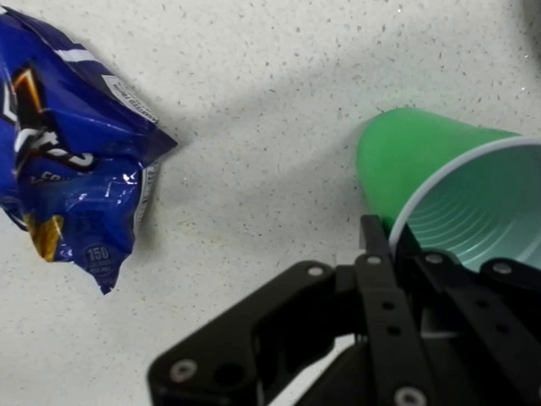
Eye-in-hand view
The green cup at pixel (417, 154) or the blue chip bag at pixel (70, 146), farther from camera?
The blue chip bag
Does the camera see the point at (397, 171) from a shorter distance than the point at (469, 68)?
Yes
The point at (345, 109) is how far from the camera?
24.9 cm
I need the actual distance from the blue chip bag at pixel (70, 146) to the point at (505, 114), not the on-screen one.
24.8 cm
Which one is closer up, the point at (505, 114) or the point at (466, 312)?
The point at (466, 312)
